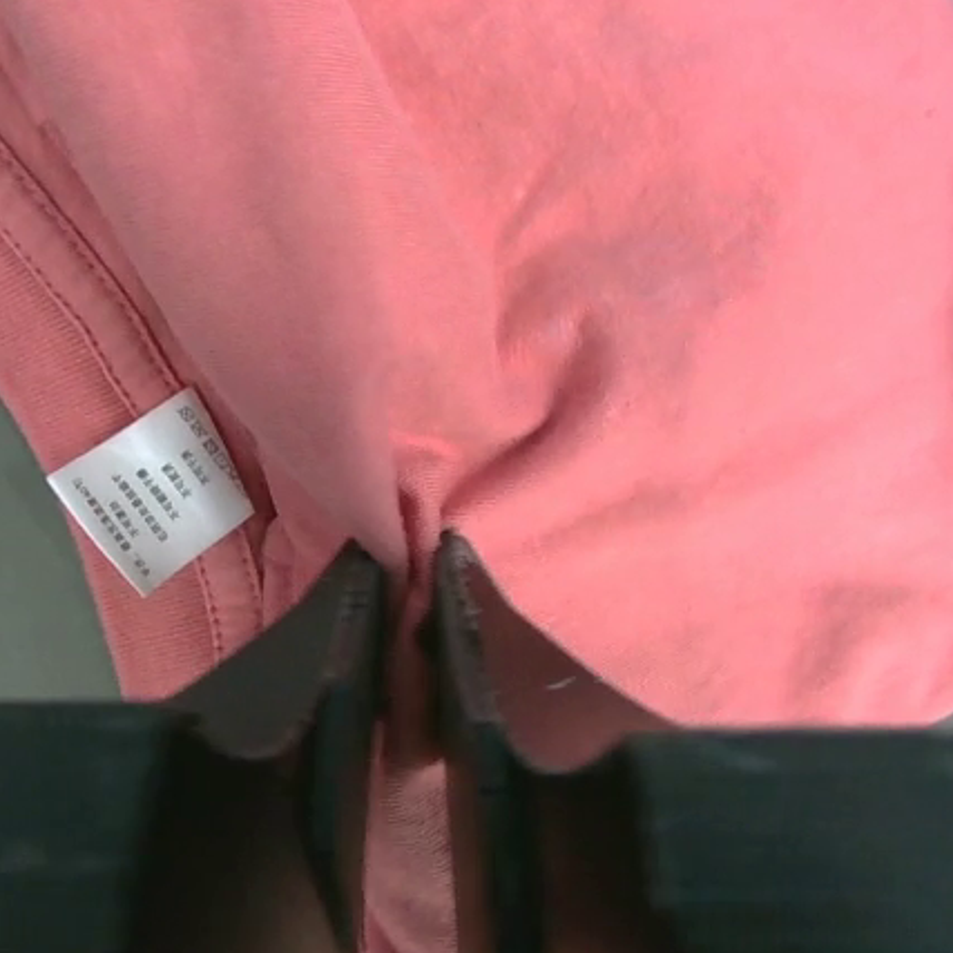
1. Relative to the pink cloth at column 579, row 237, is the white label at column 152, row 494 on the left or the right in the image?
Left.
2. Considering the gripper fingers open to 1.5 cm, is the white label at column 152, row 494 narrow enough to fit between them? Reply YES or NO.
NO.
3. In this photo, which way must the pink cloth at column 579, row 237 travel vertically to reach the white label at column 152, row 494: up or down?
Down.
